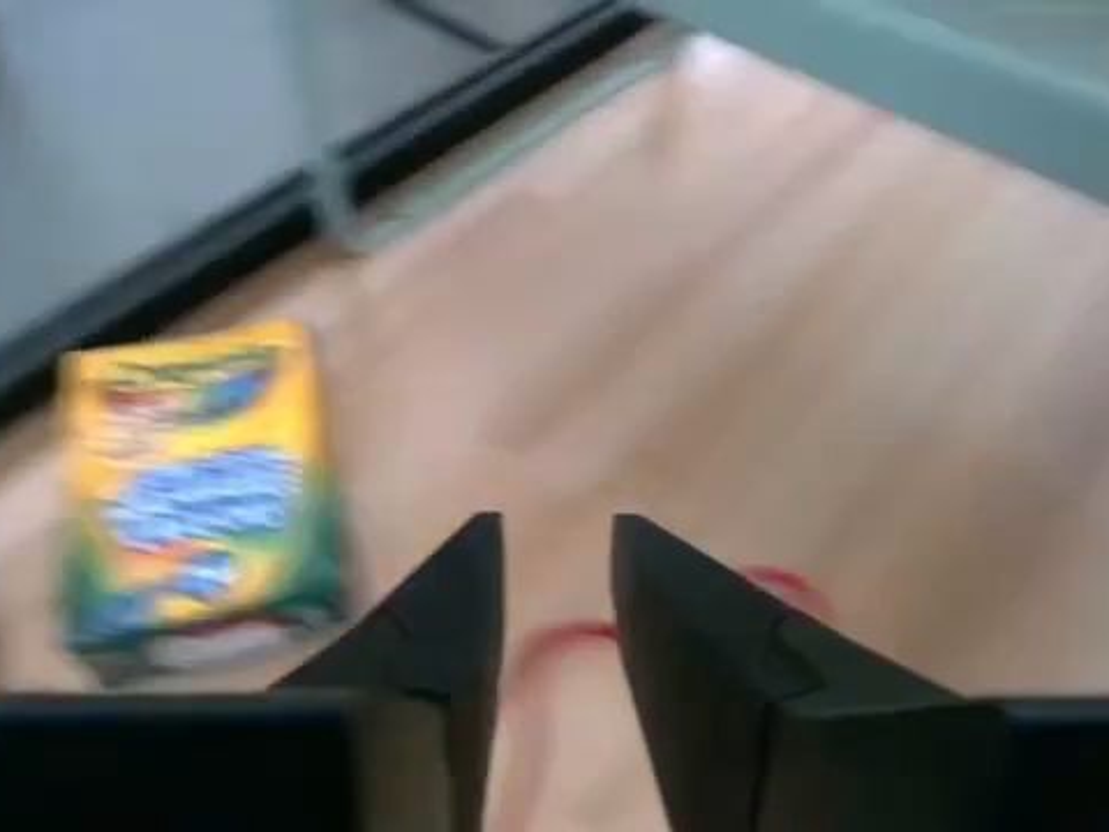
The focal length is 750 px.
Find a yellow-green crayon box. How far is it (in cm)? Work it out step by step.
Position in the image: (202, 576)
Endpoints: (75, 520), (335, 479)
Size in the image = sqrt((335 - 75)**2 + (520 - 479)**2) = 263 px
Physical size ~ 7.0 cm
Depth = focal length * physical size / size in the image = 750 * 7.0 / 263 = 20.0 cm
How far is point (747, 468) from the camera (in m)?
0.242
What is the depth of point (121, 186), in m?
1.694
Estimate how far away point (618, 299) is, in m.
0.285
